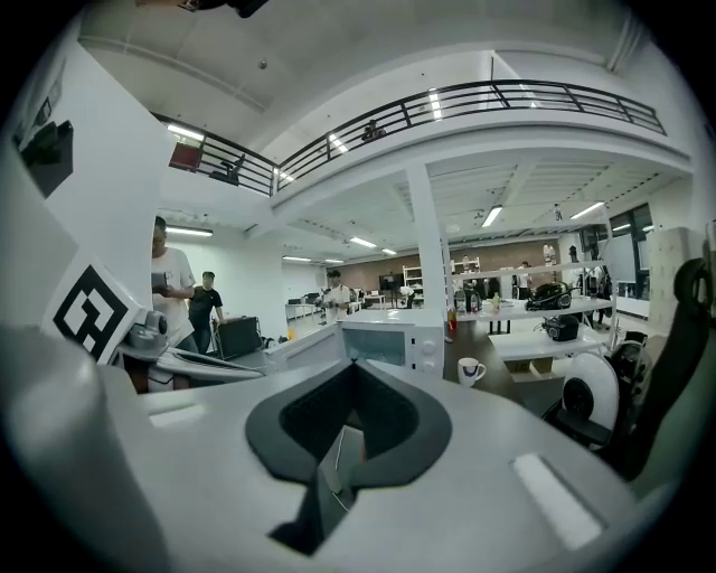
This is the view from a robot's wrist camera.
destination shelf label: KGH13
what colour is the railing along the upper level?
black
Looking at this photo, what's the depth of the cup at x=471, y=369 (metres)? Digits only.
0.47
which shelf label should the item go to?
it should go to the shelf labelled KGH13.
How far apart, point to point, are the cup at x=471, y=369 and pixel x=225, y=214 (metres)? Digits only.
3.20
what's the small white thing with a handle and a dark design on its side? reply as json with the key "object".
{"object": "mug"}
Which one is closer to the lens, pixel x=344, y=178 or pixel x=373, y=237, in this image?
pixel x=344, y=178
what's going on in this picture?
it's a fisheye view of a bright, two-level workshop or office space with a railed balcony, a few people standing around, and shelves of equipment.
